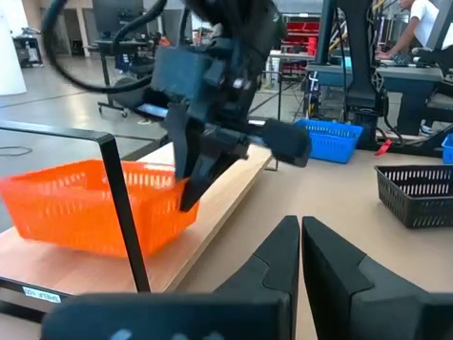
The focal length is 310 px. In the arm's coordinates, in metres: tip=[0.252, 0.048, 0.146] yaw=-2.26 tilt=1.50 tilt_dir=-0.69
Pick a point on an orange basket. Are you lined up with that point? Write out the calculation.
Orange basket: at (90, 204)
Spot straight below the gripper: below the image
Gap right in the image ≈ -0.144 m
Gap up in the image ≈ 0.107 m
Image right, in the arm's axes = (cos(yaw), sin(yaw)) = (cos(-2.26), sin(-2.26)) = (-0.636, -0.772)
Image up, in the arm's axes = (-sin(yaw), cos(yaw)) = (0.772, -0.636)
Move = gap right * image right + gap up * image up = -0.144 * (-0.636, -0.772) + 0.107 * (0.772, -0.636) = (0.174, 0.043) m
Target = tip + move = (0.252, 0.048) + (0.174, 0.043) = (0.426, 0.091) m
Length of the move = sqrt(0.174^2 + 0.043^2) = 0.179 m
Lined up (within 0.02 m)? 0.179 >= 0.02, so no
